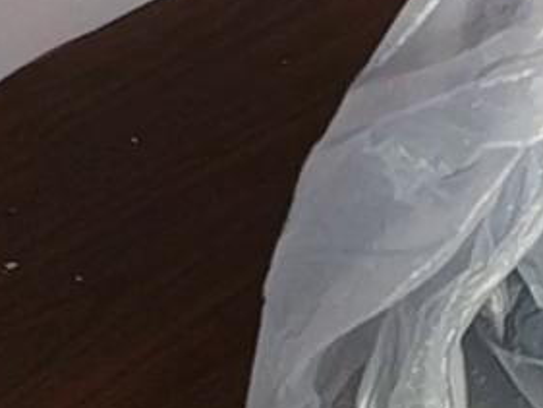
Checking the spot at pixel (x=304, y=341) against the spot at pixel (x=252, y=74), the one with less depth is the spot at pixel (x=304, y=341).
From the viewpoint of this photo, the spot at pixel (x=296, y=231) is 15.3 cm away.
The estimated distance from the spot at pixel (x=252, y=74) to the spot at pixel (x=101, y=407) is 29.4 cm.
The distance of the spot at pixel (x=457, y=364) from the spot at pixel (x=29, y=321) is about 36.4 cm.
